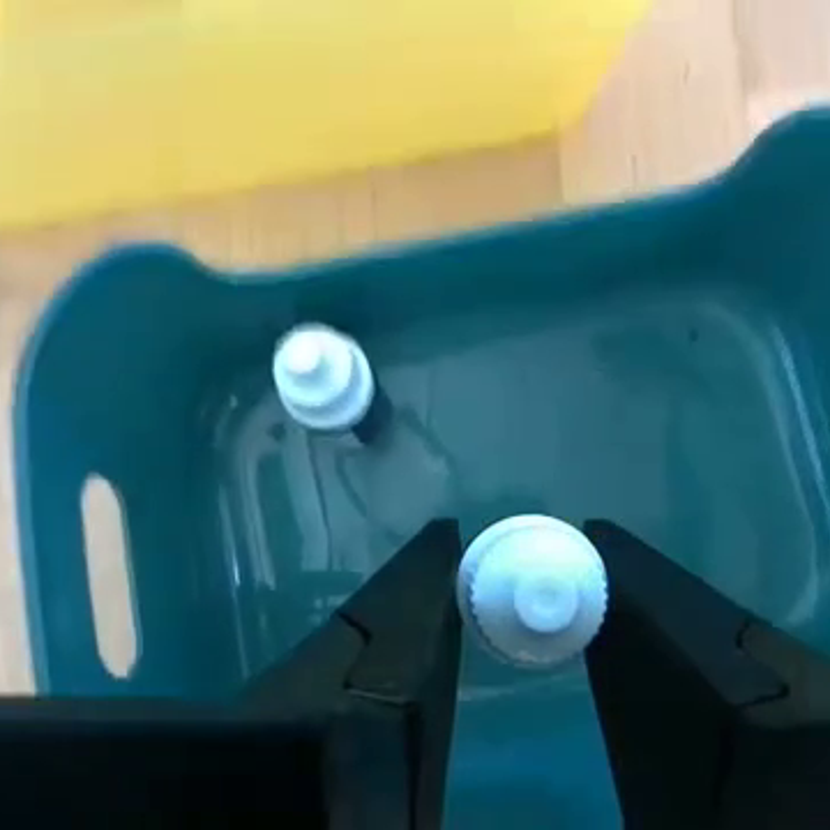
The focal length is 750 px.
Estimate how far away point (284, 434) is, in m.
0.170
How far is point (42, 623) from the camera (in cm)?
10.7
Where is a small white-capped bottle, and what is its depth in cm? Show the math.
Position in the image: (529, 579)
Opposite edges: (486, 531), (582, 647)
Span in the image = √((582 - 486)² + (647 - 531)²) = 151 px
Physical span ≈ 1.7 cm
Depth = focal length × physical span / span in the image = 750 × 1.7 / 151 = 8.4 cm
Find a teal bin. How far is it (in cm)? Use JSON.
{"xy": [637, 356], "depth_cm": 17.1}
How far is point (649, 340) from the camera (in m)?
0.171
